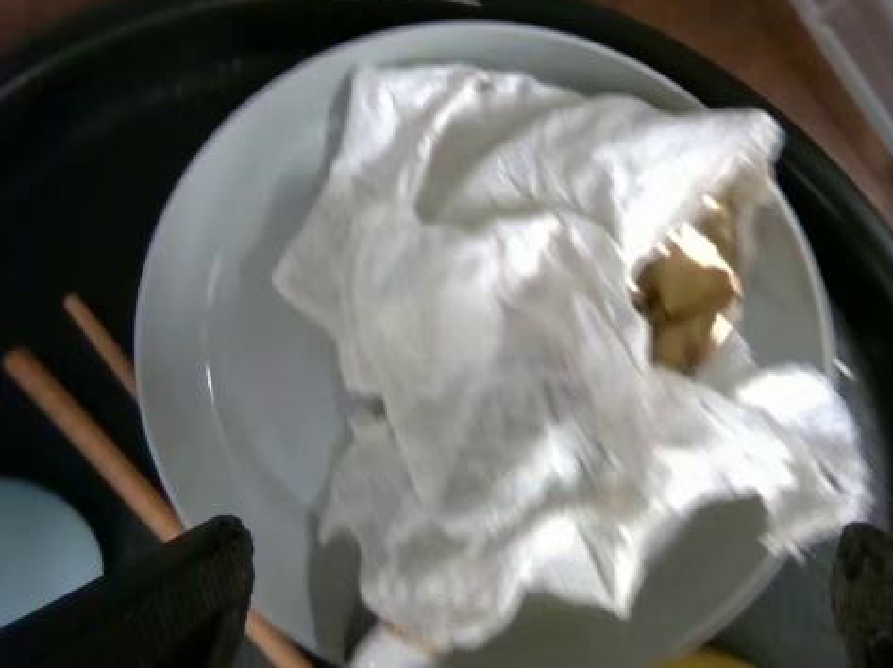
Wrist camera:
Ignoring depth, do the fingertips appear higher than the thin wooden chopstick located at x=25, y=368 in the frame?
no
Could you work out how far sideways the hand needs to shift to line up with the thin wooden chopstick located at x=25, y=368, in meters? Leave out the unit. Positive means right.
-0.160
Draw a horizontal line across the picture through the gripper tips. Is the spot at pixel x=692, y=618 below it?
yes
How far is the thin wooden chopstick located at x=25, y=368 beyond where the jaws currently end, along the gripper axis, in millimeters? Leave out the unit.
93
